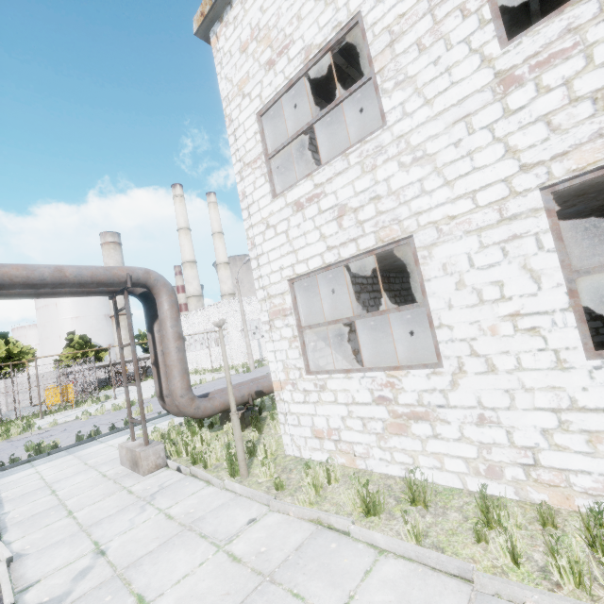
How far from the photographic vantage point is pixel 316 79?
33.9ft

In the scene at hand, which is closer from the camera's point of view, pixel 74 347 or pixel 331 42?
pixel 331 42

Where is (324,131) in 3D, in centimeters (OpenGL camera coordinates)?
(79, 610, -1082)

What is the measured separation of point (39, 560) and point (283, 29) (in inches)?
414

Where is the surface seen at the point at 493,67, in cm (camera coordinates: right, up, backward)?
(249, 306, -394)

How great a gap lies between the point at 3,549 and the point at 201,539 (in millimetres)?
3541

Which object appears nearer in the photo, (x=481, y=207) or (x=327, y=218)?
(x=481, y=207)

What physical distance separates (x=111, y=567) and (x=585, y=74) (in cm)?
863

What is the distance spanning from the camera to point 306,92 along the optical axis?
33.6ft

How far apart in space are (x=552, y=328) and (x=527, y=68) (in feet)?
10.5

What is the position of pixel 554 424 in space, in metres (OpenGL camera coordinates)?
(3.12, -1.51, -3.74)

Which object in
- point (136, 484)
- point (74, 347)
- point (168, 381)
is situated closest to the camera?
point (136, 484)

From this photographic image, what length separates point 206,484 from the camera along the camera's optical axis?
6.29m

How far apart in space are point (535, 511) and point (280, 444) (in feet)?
17.6

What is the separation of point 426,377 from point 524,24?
13123 mm

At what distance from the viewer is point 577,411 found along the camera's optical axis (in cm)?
359

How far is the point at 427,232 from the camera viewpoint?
462 centimetres

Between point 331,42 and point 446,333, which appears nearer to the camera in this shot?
point 446,333

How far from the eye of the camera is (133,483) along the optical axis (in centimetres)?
707

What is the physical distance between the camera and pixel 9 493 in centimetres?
804

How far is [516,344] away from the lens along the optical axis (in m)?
3.95

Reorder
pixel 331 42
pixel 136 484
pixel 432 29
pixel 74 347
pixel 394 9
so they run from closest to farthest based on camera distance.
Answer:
pixel 432 29
pixel 394 9
pixel 331 42
pixel 136 484
pixel 74 347

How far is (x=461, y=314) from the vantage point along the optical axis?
4.37 metres
